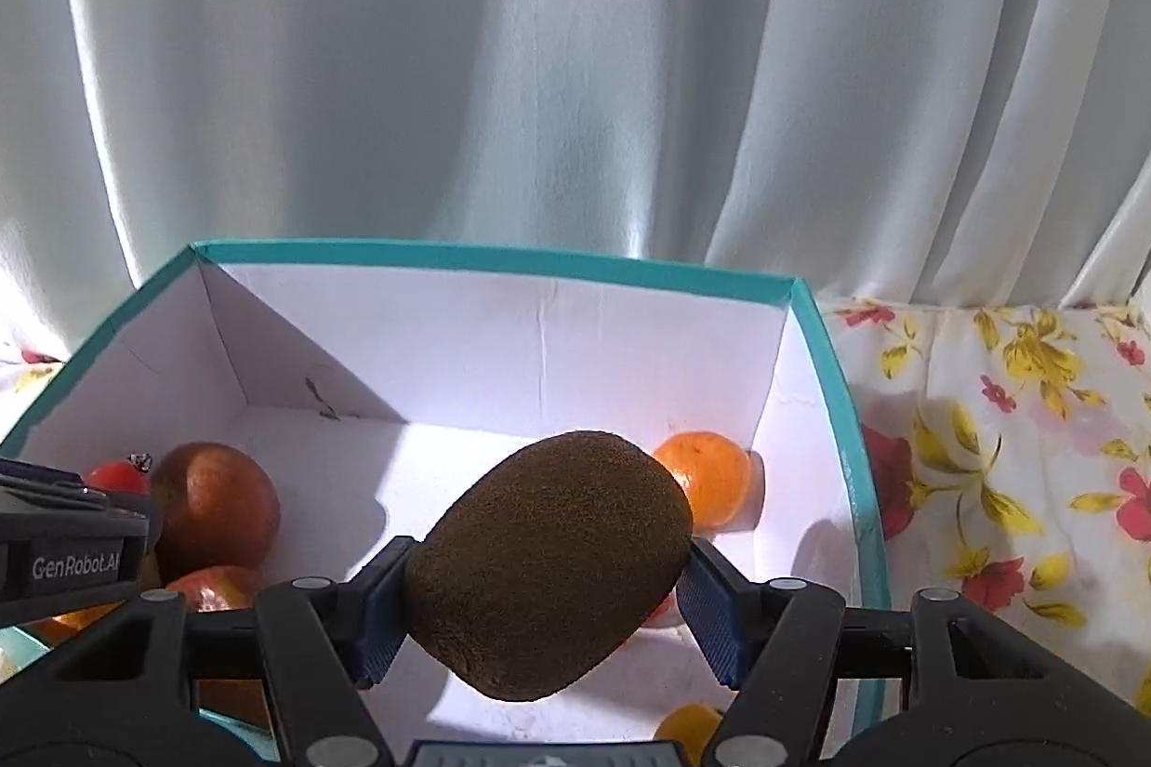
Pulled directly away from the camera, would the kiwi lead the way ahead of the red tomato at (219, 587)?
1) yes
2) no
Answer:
2)
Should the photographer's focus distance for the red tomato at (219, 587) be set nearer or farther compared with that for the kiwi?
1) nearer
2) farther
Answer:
2)
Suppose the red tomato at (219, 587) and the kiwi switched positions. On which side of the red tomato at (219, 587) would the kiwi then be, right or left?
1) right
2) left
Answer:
2)
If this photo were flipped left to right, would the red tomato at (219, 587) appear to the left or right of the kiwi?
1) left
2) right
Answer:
2)
